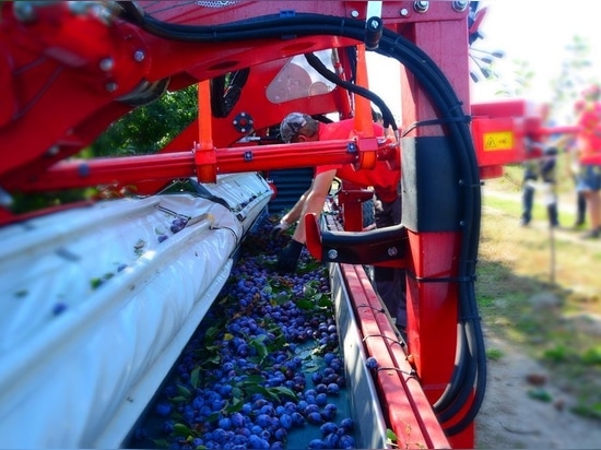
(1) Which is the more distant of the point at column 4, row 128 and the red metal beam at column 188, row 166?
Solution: the red metal beam at column 188, row 166
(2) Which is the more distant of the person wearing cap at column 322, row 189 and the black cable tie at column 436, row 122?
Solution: the person wearing cap
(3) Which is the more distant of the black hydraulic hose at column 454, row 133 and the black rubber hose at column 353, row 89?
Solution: the black rubber hose
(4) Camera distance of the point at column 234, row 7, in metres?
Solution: 2.465 m
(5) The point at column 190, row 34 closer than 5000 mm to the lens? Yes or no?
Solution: yes
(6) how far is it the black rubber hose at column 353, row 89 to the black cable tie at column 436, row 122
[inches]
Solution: 19.5 in
